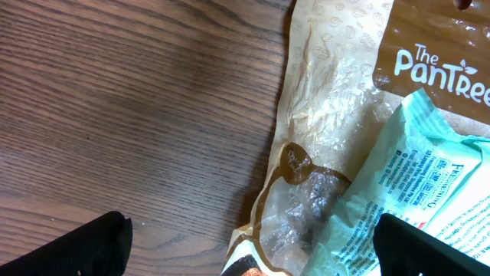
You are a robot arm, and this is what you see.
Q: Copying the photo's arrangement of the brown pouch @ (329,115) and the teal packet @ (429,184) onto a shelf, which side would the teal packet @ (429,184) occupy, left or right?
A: Right
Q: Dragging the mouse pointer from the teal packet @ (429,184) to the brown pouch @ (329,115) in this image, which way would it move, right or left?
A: Left
